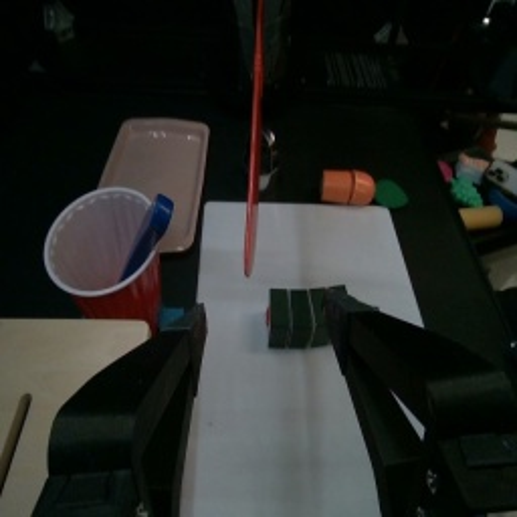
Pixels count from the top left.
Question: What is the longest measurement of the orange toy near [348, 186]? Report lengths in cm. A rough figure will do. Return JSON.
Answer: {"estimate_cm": 8}

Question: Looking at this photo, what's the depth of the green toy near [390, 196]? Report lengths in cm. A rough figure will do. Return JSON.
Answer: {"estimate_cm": 48}

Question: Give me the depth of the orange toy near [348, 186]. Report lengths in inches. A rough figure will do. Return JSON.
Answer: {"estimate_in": 18}

